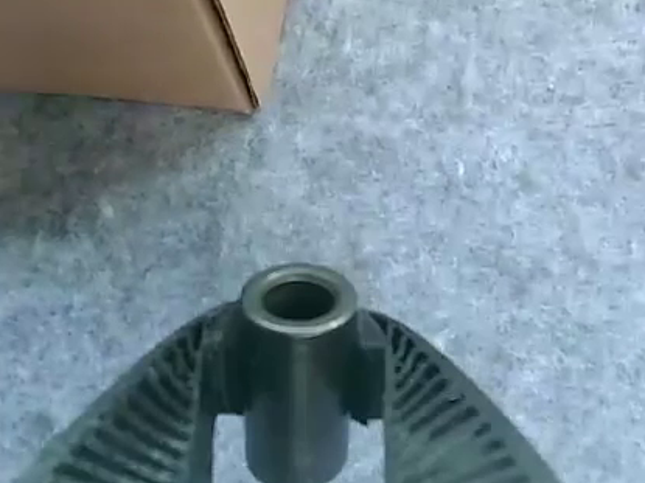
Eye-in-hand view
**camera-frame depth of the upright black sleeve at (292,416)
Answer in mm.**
116 millimetres

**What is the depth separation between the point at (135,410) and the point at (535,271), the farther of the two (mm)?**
67 millimetres

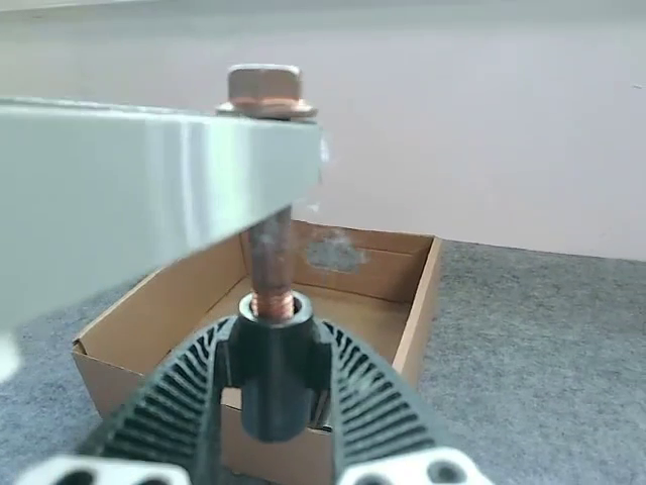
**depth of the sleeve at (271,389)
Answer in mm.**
109 millimetres

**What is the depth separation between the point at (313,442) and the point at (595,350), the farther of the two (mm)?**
108 millimetres

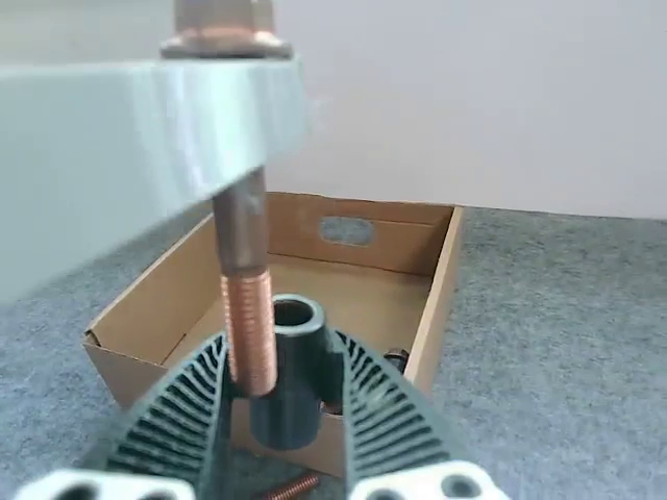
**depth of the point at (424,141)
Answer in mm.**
424 millimetres

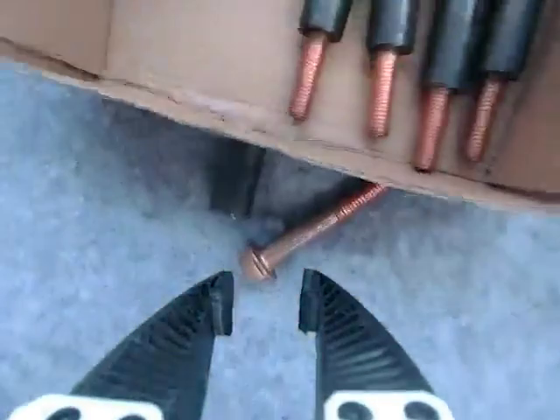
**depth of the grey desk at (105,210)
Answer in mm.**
196 millimetres

